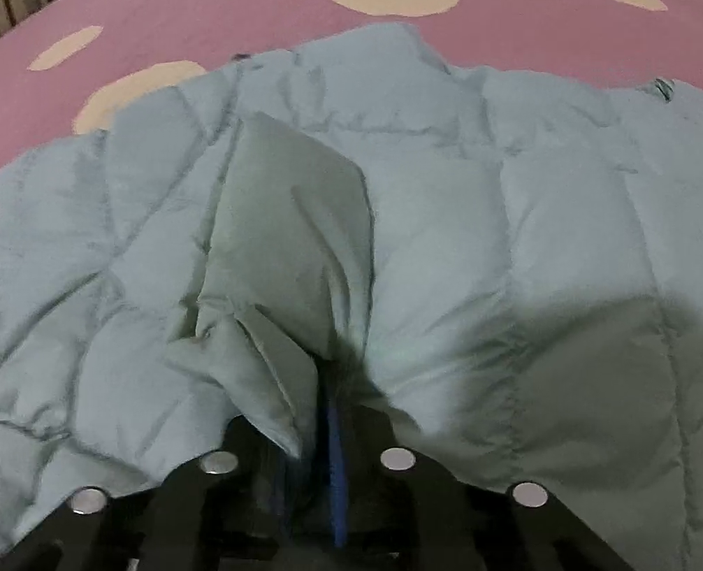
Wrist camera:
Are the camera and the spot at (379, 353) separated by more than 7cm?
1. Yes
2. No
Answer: 1
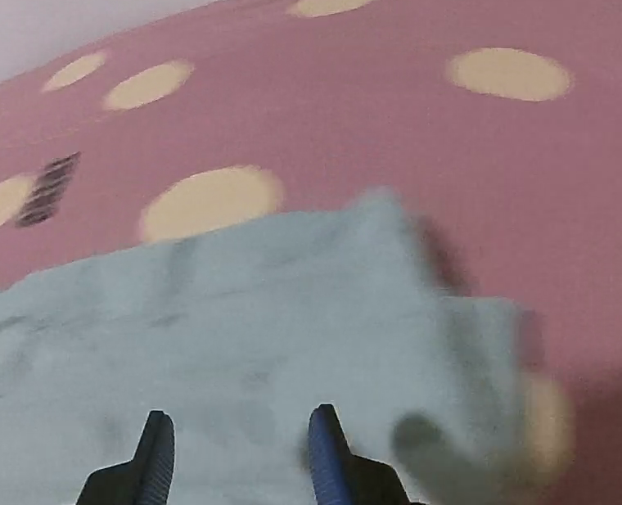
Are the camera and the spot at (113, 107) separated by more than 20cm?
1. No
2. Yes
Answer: 2
